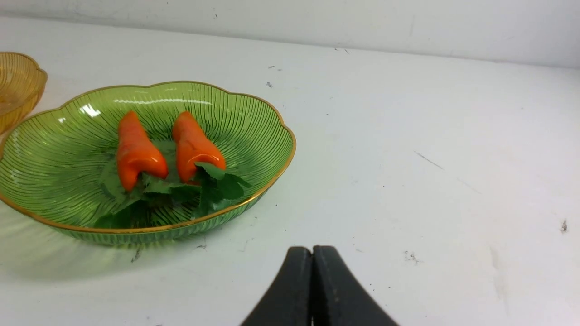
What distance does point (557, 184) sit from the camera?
0.424m

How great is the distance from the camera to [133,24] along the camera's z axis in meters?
0.764

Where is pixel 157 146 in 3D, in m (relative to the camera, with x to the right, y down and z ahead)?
(-0.148, -0.026, 0.435)

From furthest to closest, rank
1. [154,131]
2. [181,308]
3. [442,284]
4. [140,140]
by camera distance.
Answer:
[154,131] > [140,140] > [442,284] > [181,308]

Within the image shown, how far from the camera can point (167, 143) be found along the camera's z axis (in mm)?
439

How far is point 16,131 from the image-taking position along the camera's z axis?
1.192ft

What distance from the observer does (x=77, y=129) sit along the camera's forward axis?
0.413 m

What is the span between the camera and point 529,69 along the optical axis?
2.332 feet

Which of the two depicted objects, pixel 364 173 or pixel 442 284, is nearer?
pixel 442 284

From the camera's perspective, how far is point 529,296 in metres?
0.301

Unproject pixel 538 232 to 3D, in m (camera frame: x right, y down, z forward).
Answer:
(0.209, 0.054, 0.361)

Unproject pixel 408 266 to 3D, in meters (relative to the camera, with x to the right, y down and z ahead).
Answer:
(0.084, 0.074, 0.318)

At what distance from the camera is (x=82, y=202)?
1.142 feet

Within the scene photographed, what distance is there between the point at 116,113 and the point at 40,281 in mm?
212

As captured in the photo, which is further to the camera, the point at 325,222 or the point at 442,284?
the point at 325,222

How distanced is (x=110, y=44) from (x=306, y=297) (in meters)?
0.708

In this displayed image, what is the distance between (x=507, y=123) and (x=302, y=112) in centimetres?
26.5

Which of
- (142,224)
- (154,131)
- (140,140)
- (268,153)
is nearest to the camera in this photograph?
(142,224)

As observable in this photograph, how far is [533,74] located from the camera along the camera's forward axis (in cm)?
69.5

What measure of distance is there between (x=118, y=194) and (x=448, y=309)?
0.284 metres

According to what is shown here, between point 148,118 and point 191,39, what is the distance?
324mm

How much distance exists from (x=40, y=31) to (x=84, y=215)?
1.758 ft
